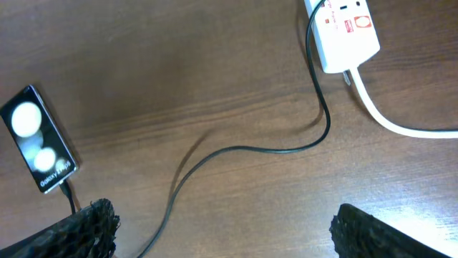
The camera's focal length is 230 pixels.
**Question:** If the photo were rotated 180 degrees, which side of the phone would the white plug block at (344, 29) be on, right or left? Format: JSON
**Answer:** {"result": "left"}

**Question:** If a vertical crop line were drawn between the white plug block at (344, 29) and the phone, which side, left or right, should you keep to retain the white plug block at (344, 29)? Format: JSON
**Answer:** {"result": "right"}

